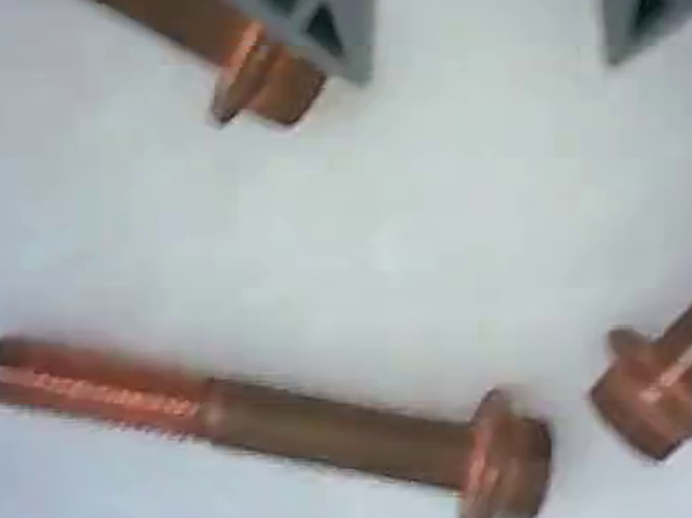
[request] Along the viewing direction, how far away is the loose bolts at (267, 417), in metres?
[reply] about 0.181 metres
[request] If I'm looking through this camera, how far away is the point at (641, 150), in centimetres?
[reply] about 20.1 centimetres
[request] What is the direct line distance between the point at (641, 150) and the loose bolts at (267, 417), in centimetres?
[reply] about 11.2 centimetres
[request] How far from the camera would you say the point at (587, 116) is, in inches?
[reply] about 7.9 inches
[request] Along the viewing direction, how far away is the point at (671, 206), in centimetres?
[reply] about 20.3 centimetres
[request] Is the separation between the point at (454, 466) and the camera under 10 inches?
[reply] yes
